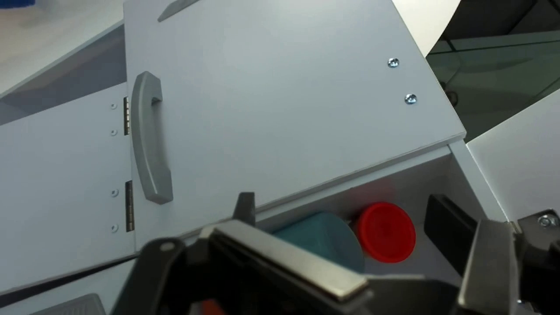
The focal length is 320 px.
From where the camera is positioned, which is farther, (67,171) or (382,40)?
(67,171)

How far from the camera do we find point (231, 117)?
268 millimetres

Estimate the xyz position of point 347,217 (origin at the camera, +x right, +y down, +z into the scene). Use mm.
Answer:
(62, 56, 306)

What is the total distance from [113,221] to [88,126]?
11.5cm

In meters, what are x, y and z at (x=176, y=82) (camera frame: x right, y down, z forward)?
(-0.101, -0.074, 0.307)

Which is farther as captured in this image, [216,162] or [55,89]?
[55,89]

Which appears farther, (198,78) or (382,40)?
(198,78)

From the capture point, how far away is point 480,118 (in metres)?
1.367

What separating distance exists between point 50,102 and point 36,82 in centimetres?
3.7

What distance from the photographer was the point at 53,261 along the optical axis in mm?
274

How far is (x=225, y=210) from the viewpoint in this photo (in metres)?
0.240

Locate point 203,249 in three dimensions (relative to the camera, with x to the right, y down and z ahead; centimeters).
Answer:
(-2.7, 3.1, 11.1)

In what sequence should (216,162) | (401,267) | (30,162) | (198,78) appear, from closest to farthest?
(216,162), (198,78), (30,162), (401,267)

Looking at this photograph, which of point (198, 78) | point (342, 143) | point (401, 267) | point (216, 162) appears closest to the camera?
point (342, 143)

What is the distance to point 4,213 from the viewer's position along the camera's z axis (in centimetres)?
30.8

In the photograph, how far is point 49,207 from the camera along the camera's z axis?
29.9cm

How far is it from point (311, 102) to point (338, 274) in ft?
0.585

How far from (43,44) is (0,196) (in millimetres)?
254

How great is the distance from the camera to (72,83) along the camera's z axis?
45.7cm

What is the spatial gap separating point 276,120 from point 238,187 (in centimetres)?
5.9

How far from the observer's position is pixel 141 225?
0.264 m

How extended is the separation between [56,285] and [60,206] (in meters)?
0.071

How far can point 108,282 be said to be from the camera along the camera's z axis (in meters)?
0.263
